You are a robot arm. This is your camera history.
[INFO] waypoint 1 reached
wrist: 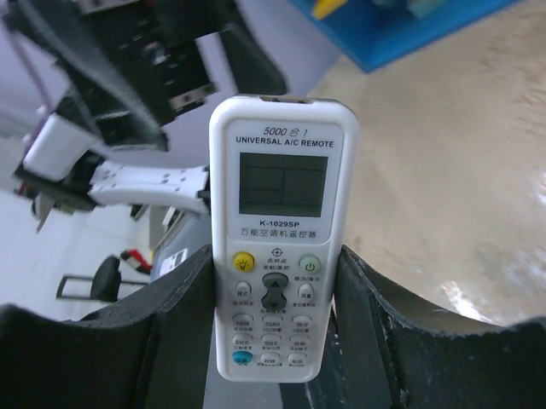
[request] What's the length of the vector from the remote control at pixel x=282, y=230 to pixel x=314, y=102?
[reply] 1.8 inches.
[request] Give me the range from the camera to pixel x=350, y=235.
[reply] 18.2 inches.
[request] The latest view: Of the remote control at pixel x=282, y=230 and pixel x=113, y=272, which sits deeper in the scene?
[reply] Pixel x=113, y=272.
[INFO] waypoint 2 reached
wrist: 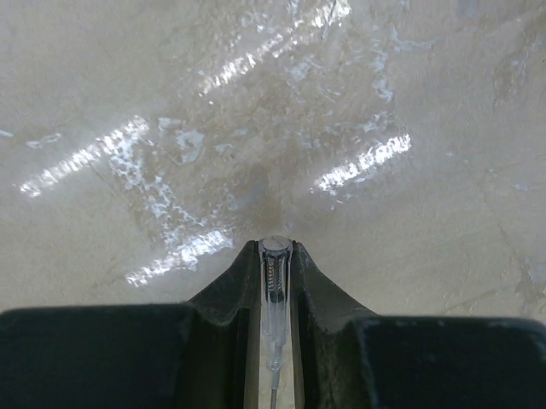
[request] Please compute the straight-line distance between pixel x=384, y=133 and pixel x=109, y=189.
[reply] 5.5 inches.
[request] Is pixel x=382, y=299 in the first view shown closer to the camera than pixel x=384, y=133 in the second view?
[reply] Yes.
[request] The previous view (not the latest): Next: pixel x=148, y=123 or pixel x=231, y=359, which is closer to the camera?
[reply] Pixel x=231, y=359.
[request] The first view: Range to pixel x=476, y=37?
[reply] 16.8 inches.
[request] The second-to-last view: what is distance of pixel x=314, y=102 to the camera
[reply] 4.1 inches.
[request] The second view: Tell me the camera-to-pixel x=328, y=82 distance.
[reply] 6.1 inches.
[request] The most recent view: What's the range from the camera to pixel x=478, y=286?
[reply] 7.6 inches.
